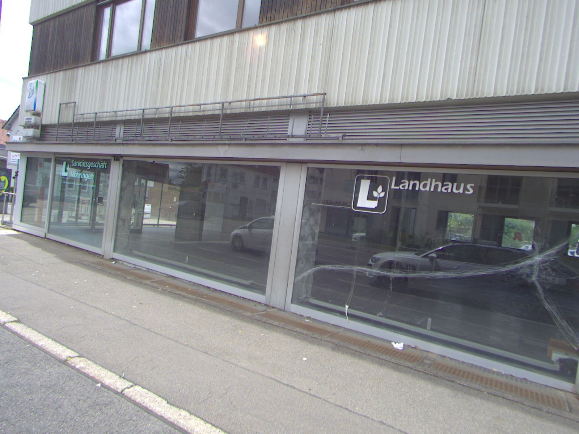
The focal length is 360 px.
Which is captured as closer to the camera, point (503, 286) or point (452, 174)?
point (452, 174)

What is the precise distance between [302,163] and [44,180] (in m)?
8.64

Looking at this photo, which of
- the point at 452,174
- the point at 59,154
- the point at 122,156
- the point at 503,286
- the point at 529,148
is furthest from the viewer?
the point at 503,286

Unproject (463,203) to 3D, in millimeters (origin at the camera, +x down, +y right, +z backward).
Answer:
(-495, 6843, -14020)

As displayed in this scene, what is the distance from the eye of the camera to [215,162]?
6602 millimetres

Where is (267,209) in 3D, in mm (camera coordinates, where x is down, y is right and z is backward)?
(-262, -753, -12502)

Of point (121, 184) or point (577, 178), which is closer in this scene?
point (577, 178)

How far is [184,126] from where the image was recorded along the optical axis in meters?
7.13

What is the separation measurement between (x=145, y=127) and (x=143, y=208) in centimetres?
654

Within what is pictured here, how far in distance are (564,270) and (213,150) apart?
12716 millimetres

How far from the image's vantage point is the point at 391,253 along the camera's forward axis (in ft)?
32.6

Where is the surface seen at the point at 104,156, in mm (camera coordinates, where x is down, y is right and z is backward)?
(-1395, -4411, -8558)

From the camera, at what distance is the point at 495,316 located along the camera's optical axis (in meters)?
6.68

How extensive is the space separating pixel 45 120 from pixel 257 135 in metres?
7.55

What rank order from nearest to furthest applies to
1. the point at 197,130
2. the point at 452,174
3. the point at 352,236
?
the point at 452,174, the point at 197,130, the point at 352,236

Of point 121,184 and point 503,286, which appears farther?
point 503,286

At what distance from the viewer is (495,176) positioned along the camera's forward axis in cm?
427

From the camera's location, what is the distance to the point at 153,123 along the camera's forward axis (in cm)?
764

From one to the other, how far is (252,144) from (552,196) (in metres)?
12.0

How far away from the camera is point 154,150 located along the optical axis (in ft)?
23.1

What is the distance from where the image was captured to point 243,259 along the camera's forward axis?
9936 mm

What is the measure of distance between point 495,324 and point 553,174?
312 centimetres

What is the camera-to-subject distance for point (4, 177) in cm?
2129
